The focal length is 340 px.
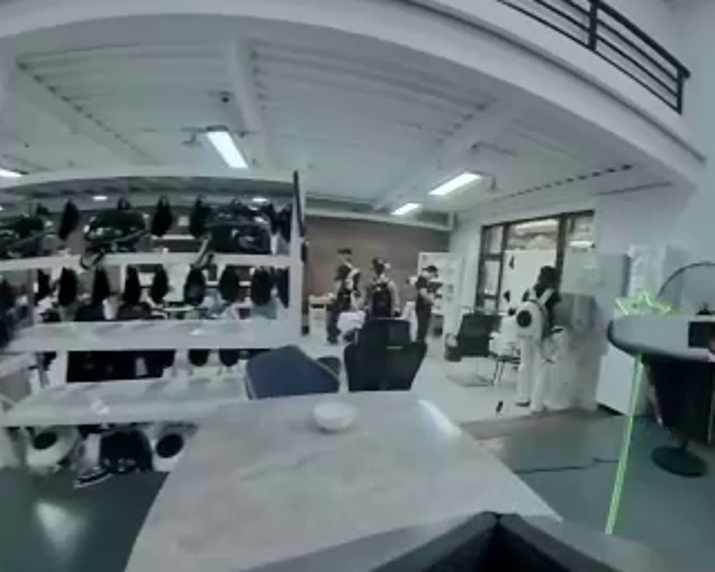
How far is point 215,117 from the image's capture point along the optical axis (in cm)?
341.7

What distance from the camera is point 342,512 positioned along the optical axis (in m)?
0.506

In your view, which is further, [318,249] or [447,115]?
[318,249]

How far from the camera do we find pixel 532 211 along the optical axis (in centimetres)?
450.0

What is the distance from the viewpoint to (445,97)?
2.669m

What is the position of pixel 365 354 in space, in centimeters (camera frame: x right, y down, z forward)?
(3.3, 37.4, 189.8)

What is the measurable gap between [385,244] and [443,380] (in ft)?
8.699

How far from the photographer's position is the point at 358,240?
588.3cm

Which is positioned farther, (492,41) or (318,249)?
(318,249)

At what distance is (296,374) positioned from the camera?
129.9 cm

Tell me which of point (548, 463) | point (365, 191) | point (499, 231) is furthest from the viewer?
point (365, 191)

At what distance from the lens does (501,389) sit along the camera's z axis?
367.7 cm

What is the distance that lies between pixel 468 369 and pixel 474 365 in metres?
0.260

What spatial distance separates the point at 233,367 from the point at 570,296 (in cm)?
329.2

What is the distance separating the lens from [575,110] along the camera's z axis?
1.896 m

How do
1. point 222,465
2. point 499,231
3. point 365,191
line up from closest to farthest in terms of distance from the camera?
point 222,465, point 499,231, point 365,191

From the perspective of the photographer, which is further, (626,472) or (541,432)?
(541,432)

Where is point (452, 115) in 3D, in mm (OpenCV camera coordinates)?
(760, -1586, 2947)

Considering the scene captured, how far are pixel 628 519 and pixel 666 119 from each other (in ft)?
10.036

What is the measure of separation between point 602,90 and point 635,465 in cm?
273.6

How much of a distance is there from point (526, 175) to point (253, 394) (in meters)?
4.228

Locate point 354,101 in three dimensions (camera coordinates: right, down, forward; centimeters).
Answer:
(-10.8, -162.6, 301.5)

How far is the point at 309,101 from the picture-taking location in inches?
122.37
